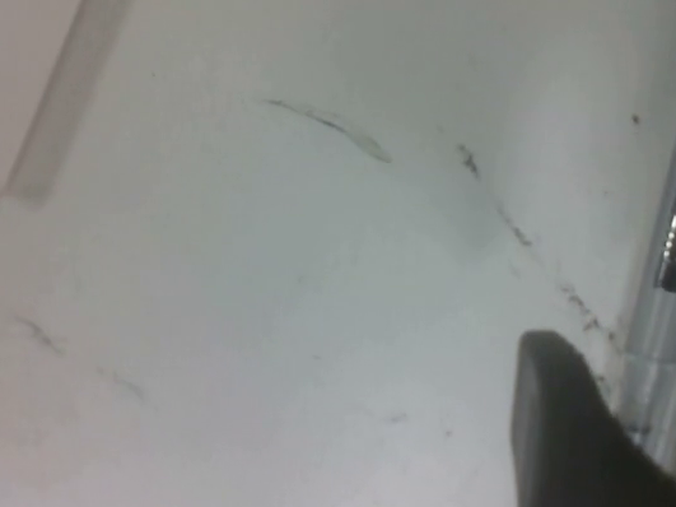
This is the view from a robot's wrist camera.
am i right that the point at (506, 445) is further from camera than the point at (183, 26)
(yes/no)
Yes
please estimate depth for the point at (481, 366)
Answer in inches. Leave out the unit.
6.6
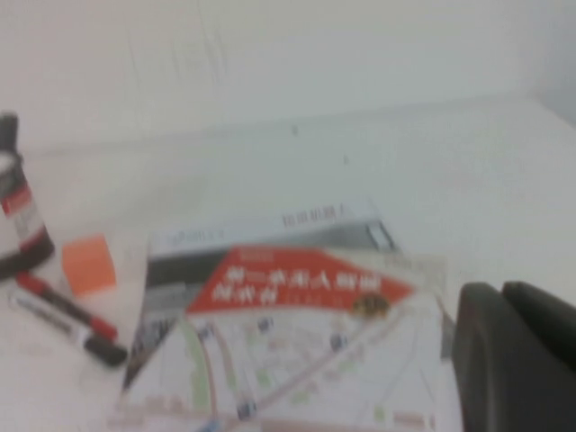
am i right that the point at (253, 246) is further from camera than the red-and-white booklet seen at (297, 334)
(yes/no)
Yes
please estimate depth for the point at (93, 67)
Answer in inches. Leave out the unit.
29.0
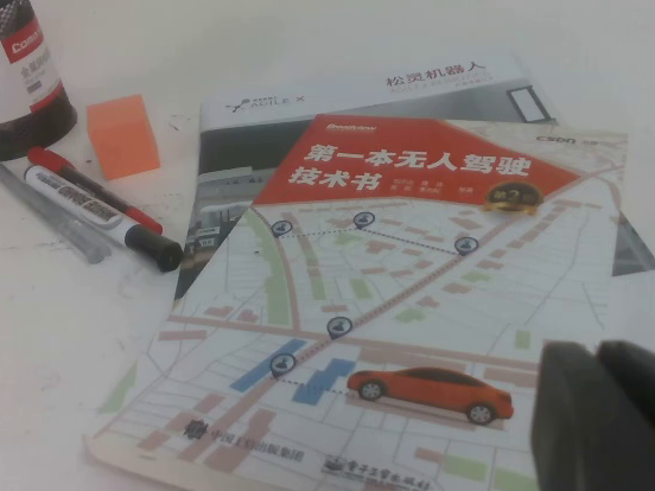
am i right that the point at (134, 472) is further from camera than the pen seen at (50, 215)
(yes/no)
No
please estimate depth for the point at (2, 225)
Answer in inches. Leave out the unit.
16.9
